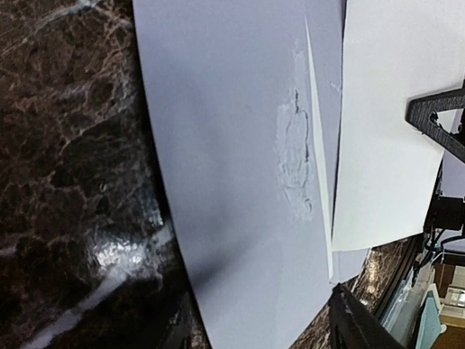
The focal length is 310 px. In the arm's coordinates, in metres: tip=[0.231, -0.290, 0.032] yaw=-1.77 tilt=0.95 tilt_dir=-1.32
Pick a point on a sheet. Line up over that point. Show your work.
Sheet: pixel (411, 4)
Spot straight below the gripper: (219, 283)
Gap right in the picture ≈ 0.111 m
Gap up in the picture ≈ 0.126 m
Picture right, in the arm's axes = (cos(yaw), sin(yaw)) = (cos(-1.77), sin(-1.77)) = (-0.198, -0.980)
Picture up, in the arm's axes = (-sin(yaw), cos(yaw)) = (0.980, -0.198)
Move = gap right × picture right + gap up × picture up = 0.111 × (-0.198, -0.980) + 0.126 × (0.980, -0.198) = (0.102, -0.134) m
New position = tip + move = (0.231, -0.290) + (0.102, -0.134) = (0.333, -0.424) m
Length of the move = √(0.102² + (-0.134)²) = 0.168 m
Already lined up (within 0.02 m)? 0.168 ≥ 0.02, so no
